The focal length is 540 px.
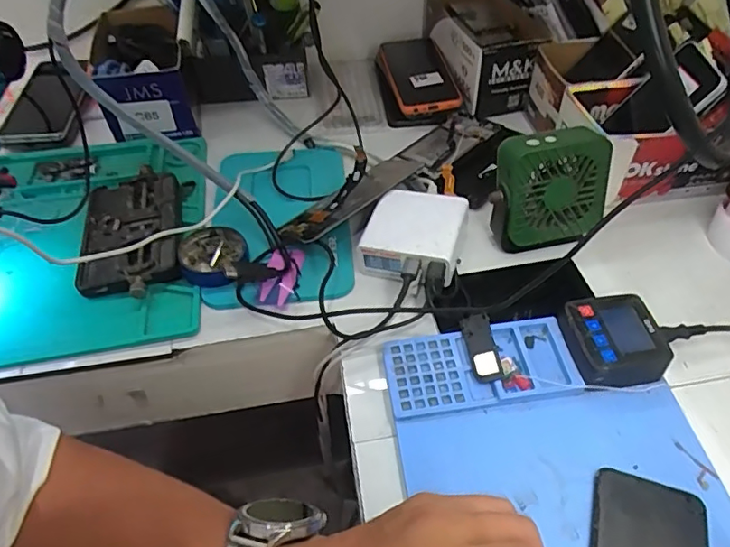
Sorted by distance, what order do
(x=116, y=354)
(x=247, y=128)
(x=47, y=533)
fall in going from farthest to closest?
(x=247, y=128) > (x=116, y=354) > (x=47, y=533)

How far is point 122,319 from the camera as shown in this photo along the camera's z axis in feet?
1.569

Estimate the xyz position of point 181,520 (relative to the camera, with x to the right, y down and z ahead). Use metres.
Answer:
(-0.103, 0.140, 0.314)

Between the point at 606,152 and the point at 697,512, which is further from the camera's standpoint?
the point at 606,152

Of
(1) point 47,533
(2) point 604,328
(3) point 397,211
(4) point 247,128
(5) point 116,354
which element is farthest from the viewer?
(4) point 247,128

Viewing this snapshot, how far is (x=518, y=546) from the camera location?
25.5 cm

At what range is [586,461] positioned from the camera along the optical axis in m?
0.376

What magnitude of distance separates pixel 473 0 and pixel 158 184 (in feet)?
1.675

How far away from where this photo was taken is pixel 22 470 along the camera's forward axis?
32.9 cm

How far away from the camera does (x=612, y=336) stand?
0.413m

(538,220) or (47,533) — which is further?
(538,220)

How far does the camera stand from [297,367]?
508 millimetres

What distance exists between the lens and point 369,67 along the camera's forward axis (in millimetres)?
758

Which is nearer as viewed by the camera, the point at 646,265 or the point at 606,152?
the point at 606,152

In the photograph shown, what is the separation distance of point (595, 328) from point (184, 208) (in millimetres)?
414

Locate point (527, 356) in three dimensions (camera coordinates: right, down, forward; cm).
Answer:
(13.4, 6.8, 43.8)

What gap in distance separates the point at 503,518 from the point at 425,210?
0.994 feet

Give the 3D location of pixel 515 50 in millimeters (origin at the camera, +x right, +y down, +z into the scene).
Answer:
(179, -266, 632)

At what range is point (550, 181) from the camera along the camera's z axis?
47.3 cm

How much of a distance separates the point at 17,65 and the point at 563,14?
546 millimetres

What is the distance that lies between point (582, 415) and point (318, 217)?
29.2 cm

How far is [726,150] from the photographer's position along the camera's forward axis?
0.432 meters

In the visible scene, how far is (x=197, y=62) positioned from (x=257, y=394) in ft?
1.279
